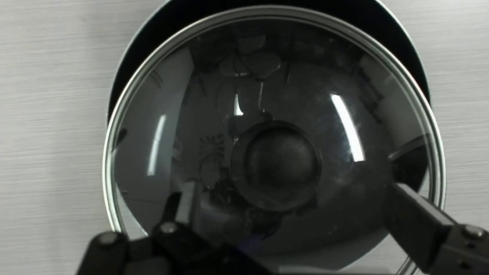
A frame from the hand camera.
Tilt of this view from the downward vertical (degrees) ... 7
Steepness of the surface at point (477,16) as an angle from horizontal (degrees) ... 0
